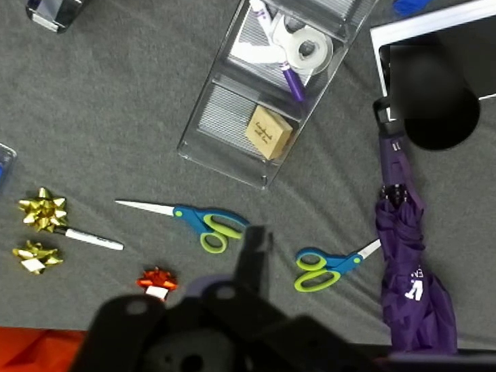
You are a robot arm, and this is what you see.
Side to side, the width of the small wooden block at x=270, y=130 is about 53 mm.
